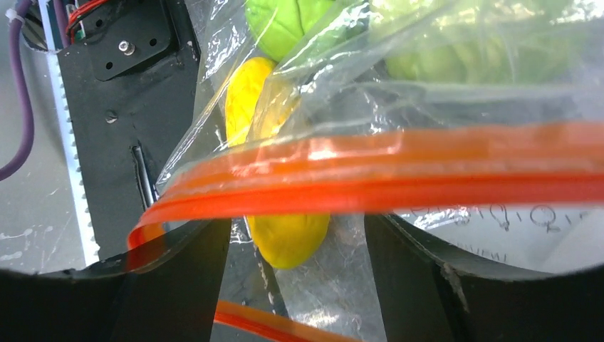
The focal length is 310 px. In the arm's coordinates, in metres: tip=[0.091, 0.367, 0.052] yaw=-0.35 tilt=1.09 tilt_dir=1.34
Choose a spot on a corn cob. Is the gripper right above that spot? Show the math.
Corn cob: at (288, 239)
Going straight down, the gripper lands at: (312, 211)
Error right in the picture ≈ -0.007 m
Error up in the picture ≈ -0.016 m
Picture right, in the arm's axes = (cos(yaw), sin(yaw)) = (cos(-0.35), sin(-0.35)) = (0.939, -0.343)
Picture up, in the arm's axes = (-sin(yaw), cos(yaw)) = (0.343, 0.939)
Move = error right · picture right + error up · picture up = -0.007 · (0.939, -0.343) + (-0.016) · (0.343, 0.939) = (-0.012, -0.013) m
New position = tip + move = (0.091, 0.367) + (-0.012, -0.013) = (0.079, 0.354) m
Distance to move = √((-0.012)² + (-0.013)²) = 0.018 m
Lined up (within 0.02 m)? 0.018 < 0.02, so yes
